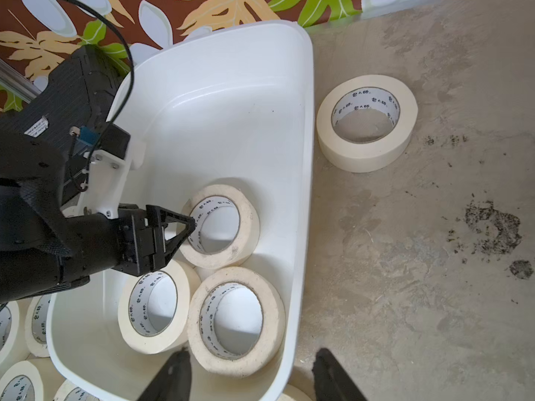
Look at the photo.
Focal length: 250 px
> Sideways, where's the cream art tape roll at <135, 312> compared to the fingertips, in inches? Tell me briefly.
Something like 6 in to the left.
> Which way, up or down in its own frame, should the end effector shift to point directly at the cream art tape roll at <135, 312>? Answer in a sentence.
You'd move down.
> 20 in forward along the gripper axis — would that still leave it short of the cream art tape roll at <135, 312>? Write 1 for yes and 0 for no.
0
